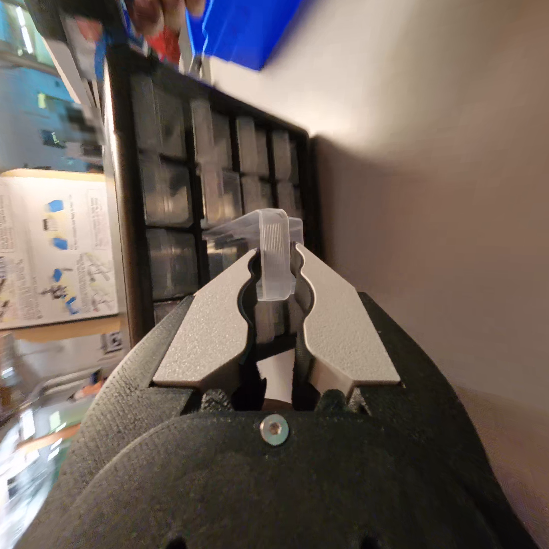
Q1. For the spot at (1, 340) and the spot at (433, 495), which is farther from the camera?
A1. spot at (1, 340)

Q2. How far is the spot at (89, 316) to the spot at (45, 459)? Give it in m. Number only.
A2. 7.494

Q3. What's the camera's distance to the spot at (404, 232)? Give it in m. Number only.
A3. 0.218

